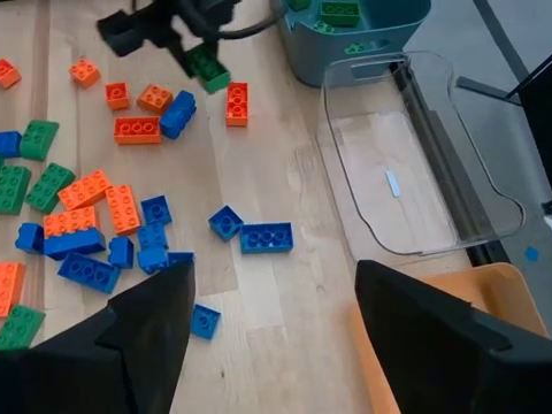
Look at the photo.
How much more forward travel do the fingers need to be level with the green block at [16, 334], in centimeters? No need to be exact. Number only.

24

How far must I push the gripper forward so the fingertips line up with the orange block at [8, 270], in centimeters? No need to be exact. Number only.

29

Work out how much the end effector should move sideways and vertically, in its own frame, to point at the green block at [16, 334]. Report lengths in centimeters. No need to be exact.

left: 27 and down: 22

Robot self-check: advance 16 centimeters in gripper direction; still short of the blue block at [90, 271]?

Yes.

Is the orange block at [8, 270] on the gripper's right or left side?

left

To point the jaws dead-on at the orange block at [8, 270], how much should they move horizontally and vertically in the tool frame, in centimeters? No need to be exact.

left: 29 and down: 17

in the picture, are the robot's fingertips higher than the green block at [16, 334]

Yes.

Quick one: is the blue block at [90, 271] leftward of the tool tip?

Yes.

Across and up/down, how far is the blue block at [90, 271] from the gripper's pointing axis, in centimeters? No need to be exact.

left: 20 and down: 17

